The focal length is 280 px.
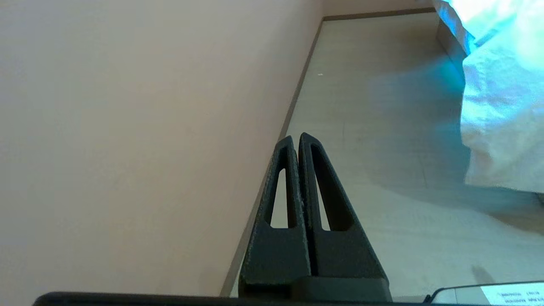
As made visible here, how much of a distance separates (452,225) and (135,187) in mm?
877

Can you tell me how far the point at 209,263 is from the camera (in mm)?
664

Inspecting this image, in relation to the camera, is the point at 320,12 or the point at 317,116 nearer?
the point at 317,116

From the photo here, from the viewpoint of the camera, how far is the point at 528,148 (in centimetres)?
60.8

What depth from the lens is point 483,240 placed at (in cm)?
78.0

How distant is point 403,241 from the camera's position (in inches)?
32.51

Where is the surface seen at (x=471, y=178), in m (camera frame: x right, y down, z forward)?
(0.544, 0.063, 0.757)

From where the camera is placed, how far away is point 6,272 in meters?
0.27

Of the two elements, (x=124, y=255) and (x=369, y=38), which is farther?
(x=369, y=38)

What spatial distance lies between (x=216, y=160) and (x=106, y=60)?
35.6 centimetres

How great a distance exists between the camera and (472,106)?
643 mm

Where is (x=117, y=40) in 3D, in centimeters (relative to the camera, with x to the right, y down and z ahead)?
(-22.1, -16.3, 38.4)

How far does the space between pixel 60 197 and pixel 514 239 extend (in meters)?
1.04

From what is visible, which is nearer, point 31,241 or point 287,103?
point 31,241

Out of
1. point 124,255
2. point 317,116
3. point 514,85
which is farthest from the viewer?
point 317,116

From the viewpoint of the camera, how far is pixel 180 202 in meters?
0.54

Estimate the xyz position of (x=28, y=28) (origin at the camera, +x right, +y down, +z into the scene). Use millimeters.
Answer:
(-251, -129, 277)

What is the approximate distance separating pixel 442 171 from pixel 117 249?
3.430 feet

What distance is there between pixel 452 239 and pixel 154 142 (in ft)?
2.77

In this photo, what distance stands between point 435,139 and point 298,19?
3.327 feet

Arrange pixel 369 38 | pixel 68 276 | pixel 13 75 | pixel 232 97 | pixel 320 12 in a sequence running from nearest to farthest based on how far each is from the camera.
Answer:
1. pixel 13 75
2. pixel 68 276
3. pixel 232 97
4. pixel 369 38
5. pixel 320 12

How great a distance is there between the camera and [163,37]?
47.7 cm

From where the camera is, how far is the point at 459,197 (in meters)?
0.90
